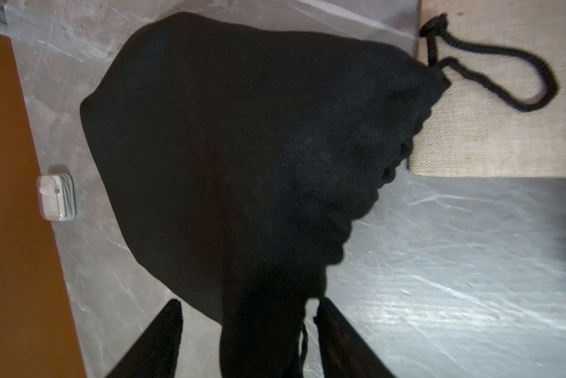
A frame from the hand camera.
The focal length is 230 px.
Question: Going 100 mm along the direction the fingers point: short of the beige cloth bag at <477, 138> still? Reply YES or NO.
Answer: NO

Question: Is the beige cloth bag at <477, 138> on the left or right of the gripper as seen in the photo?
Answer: Pretty sure it's right.

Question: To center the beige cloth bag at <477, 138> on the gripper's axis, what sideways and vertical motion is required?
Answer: Shift 117 mm right and 52 mm up.

